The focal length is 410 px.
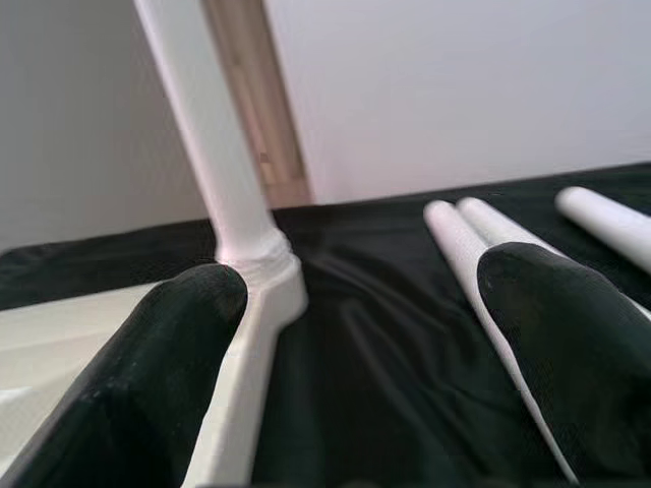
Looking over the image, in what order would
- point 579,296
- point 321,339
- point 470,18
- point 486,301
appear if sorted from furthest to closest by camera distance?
point 470,18, point 321,339, point 486,301, point 579,296

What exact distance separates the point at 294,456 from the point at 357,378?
0.185ft

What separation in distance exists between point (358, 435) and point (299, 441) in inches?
1.11

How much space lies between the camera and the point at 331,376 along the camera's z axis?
23.1 cm

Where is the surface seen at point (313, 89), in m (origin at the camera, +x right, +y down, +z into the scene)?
(-0.017, -0.197, 0.544)

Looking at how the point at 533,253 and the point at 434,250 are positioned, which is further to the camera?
the point at 434,250

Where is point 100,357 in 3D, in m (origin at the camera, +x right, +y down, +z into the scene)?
(-0.035, 0.018, 0.063)

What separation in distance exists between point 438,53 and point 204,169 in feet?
1.160

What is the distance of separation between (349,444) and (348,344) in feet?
0.241

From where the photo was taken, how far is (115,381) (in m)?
0.059

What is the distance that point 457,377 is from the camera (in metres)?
0.216

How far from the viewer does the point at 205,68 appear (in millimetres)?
222

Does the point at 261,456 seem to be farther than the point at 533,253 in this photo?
Yes

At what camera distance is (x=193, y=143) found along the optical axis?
238mm

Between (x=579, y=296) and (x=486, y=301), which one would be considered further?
(x=486, y=301)

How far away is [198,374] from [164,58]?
0.202 m

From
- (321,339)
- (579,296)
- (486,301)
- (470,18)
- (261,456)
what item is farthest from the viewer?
(470,18)

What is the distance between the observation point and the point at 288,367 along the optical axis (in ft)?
0.794

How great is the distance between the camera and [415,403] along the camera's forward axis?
205 millimetres

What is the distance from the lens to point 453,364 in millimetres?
226

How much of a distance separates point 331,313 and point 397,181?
31.0cm

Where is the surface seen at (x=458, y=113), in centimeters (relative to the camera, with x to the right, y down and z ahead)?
(15.8, -15.1, 49.5)

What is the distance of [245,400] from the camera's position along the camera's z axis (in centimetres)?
21.1
